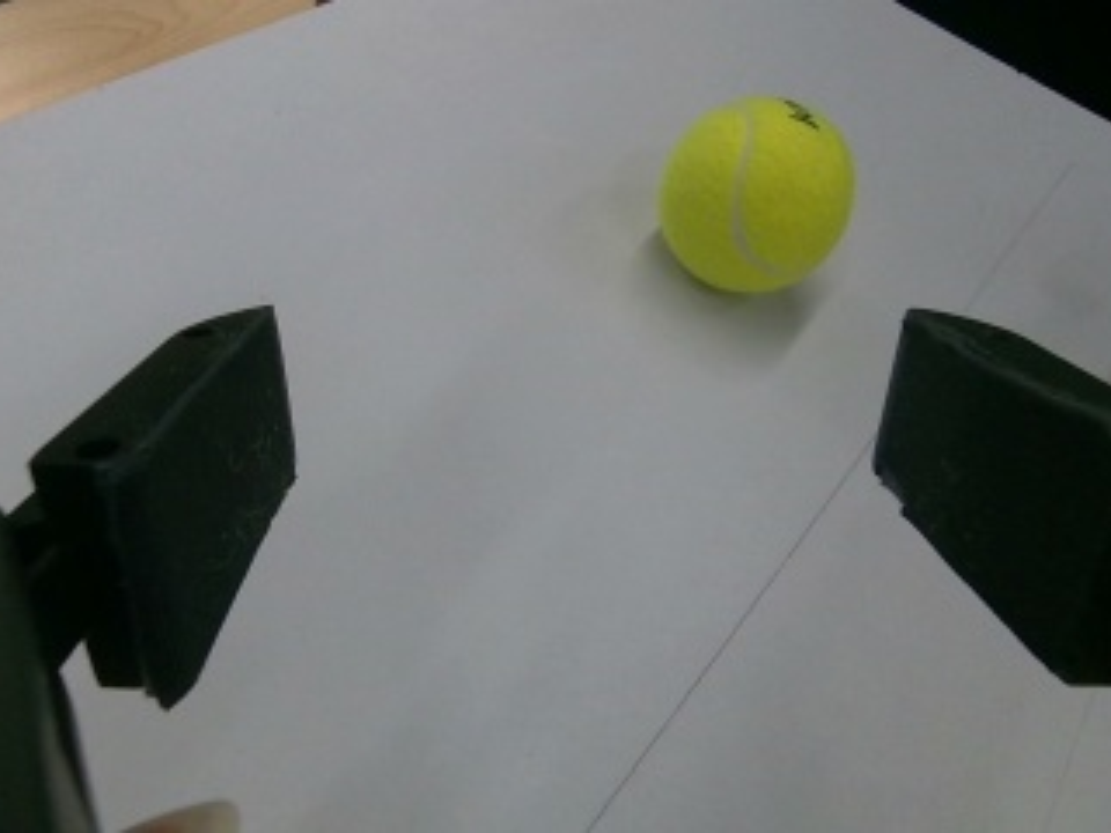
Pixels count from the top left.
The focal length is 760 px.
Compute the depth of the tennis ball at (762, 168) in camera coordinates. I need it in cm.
23.7cm
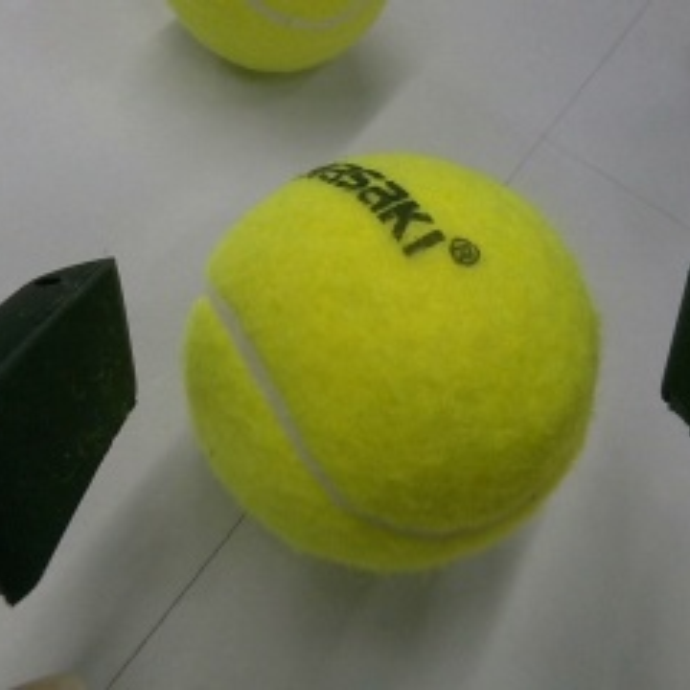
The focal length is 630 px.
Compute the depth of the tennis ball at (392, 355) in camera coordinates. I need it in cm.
7.3cm
